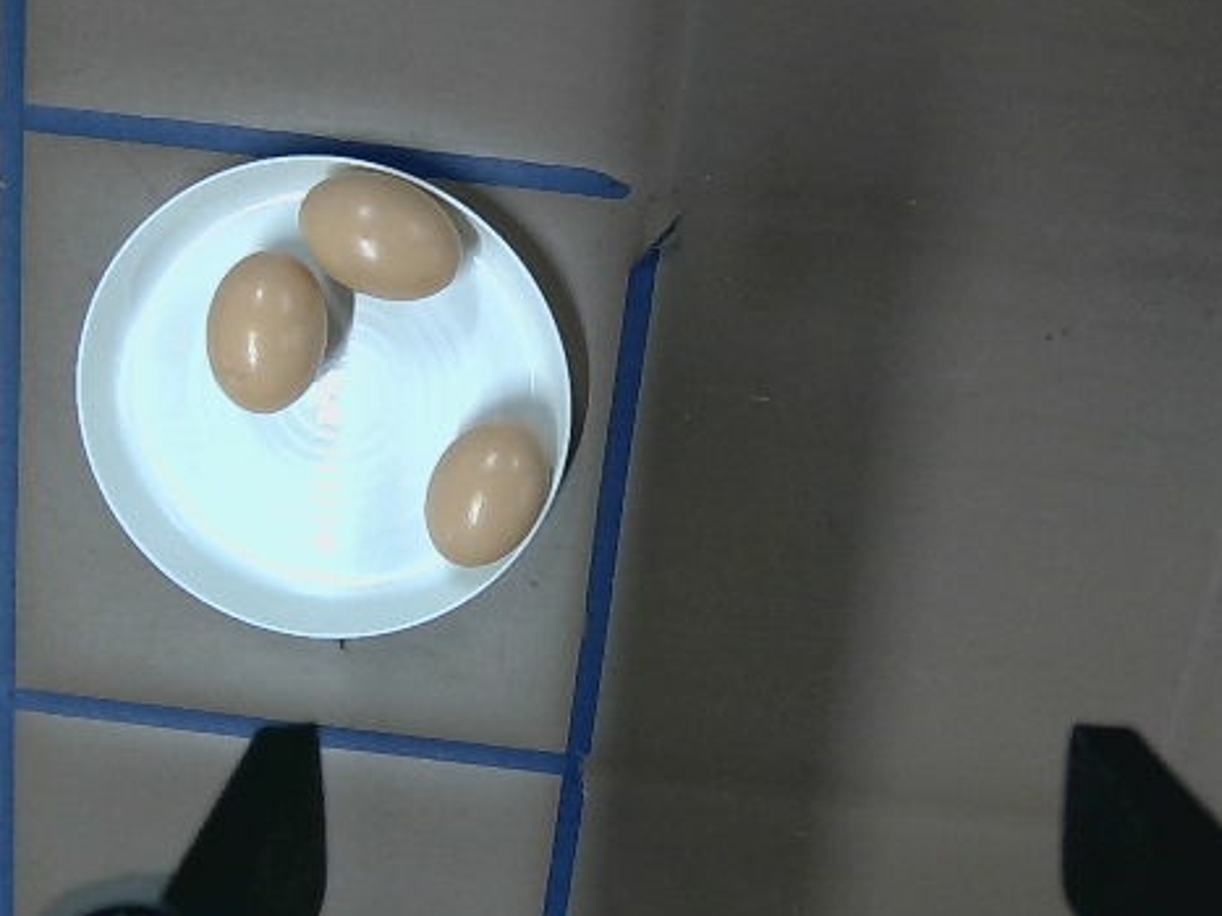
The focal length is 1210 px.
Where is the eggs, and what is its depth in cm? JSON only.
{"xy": [378, 231], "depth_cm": 41.2}
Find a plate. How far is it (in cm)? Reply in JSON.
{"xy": [312, 495], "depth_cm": 47.1}
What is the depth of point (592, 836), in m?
0.50
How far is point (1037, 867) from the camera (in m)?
0.50
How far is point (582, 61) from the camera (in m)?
0.43
